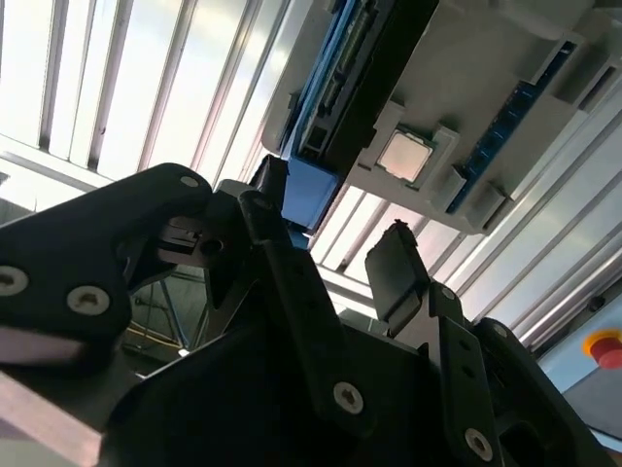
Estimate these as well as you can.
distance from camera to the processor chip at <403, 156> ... 29.6 cm.
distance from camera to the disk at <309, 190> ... 15.6 cm.
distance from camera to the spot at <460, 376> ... 8.2 cm.
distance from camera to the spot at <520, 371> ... 10.0 cm.
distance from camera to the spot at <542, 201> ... 33.2 cm.
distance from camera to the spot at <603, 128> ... 29.7 cm.
